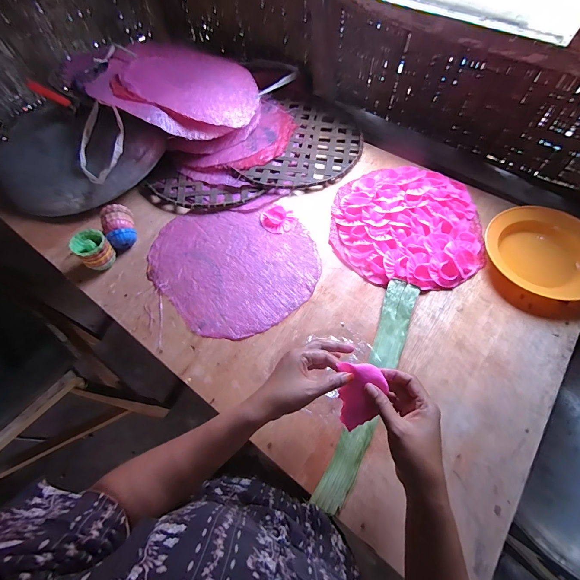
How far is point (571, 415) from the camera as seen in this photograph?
2.018 feet

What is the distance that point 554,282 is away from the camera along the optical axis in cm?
60.5

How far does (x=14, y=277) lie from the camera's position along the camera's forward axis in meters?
0.91

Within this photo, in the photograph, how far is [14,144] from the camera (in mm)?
818

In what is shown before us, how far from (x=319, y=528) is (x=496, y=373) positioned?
0.39 meters

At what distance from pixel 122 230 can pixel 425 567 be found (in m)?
0.72

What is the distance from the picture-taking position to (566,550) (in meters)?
0.57

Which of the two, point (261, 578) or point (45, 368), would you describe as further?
point (45, 368)

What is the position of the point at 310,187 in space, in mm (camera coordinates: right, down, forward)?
(49, -250, 751)

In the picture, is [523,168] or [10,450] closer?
[523,168]

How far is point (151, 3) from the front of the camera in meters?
1.13

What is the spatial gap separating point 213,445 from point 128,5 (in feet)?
4.95

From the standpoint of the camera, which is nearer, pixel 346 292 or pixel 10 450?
pixel 346 292

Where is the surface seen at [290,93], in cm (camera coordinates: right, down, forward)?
(0.0, -59.3, 92.7)

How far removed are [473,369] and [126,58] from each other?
1138 millimetres

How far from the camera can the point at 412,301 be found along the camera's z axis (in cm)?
59.2

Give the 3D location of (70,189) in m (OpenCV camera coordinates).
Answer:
(-0.494, -0.227, 0.682)

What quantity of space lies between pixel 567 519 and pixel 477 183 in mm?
791

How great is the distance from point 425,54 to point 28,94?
4.140ft

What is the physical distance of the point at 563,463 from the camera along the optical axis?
1.947 feet

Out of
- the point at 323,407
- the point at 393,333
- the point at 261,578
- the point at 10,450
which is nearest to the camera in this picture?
the point at 261,578

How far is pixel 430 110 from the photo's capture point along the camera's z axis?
0.85 m

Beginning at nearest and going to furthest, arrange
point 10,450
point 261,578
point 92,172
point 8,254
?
point 261,578, point 92,172, point 8,254, point 10,450
